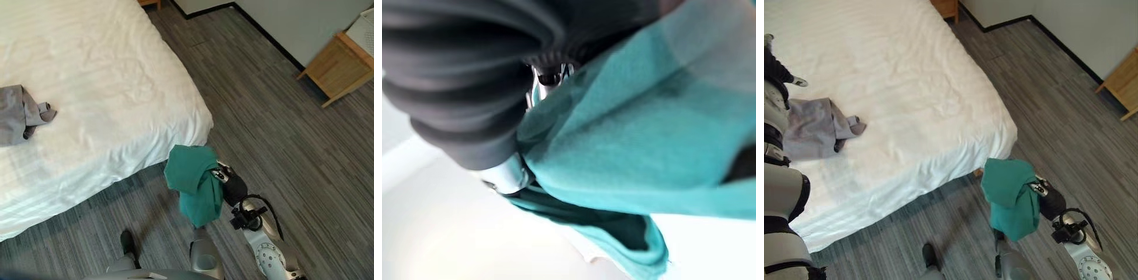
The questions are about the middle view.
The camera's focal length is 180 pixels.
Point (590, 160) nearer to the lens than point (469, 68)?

nope

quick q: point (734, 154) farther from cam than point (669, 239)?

nope

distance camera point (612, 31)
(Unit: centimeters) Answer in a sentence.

The depth is 7.2 cm.

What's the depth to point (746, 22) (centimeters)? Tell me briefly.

6.2 cm.

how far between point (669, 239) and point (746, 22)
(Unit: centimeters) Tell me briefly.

About 20.3 cm.

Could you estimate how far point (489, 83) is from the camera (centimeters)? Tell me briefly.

Close to 5.5 cm.

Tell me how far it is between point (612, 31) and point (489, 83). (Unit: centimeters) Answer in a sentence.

They're about 5.2 cm apart.

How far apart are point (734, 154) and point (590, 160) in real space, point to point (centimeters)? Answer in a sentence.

They're about 5.0 cm apart.

